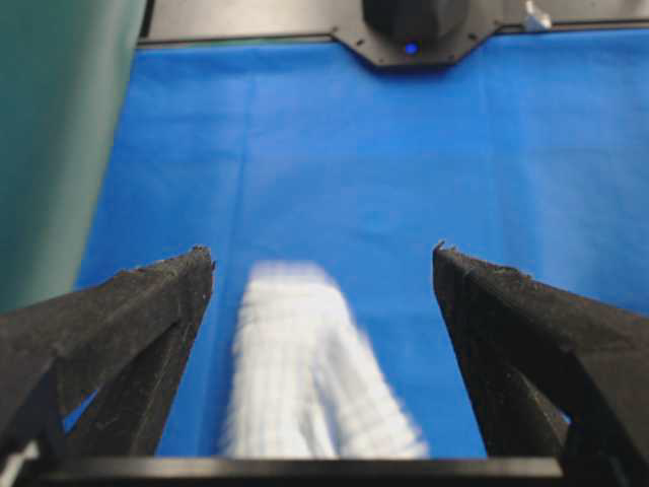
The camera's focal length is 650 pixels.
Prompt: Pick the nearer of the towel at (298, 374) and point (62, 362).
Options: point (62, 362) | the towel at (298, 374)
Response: point (62, 362)

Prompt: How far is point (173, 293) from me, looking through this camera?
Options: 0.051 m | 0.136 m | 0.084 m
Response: 0.136 m

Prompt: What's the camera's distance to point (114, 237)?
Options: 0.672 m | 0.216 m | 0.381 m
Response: 0.672 m

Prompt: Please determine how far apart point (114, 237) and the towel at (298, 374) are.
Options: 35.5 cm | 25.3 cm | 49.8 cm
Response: 25.3 cm

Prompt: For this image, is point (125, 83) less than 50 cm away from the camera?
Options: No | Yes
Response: No

